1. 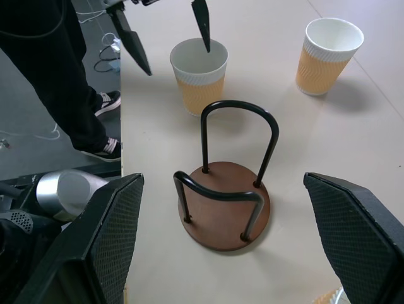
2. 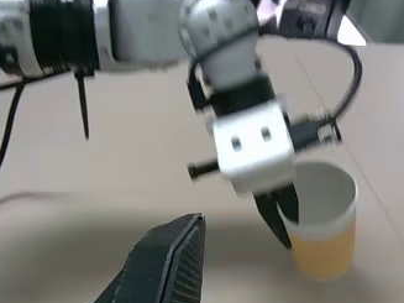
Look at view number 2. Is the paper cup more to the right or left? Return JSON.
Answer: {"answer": "right"}
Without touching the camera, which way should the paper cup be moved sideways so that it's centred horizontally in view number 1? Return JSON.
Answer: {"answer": "left"}
